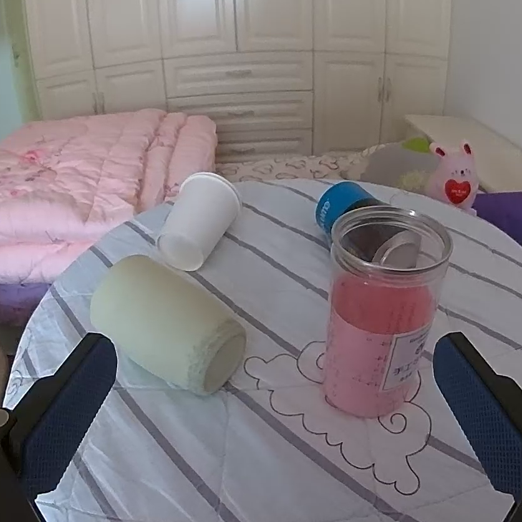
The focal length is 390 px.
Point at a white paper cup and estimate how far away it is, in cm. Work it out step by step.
Pixel: (198, 219)
Endpoints: (173, 204), (220, 238)
Size in the image = √((220 - 173)² + (238 - 204)²) = 58 px
Actual size ≈ 6.0 cm
Depth = focal length × actual size / size in the image = 390 × 6.0 / 58 = 40.3 cm
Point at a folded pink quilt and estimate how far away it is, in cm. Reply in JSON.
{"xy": [49, 208], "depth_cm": 83.3}
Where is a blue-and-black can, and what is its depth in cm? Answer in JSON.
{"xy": [338, 202], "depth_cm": 39.1}
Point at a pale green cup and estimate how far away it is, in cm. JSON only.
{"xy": [164, 323], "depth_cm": 24.5}
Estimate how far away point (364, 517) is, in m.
0.174
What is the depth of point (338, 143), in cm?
214.1
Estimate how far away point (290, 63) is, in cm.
190.0
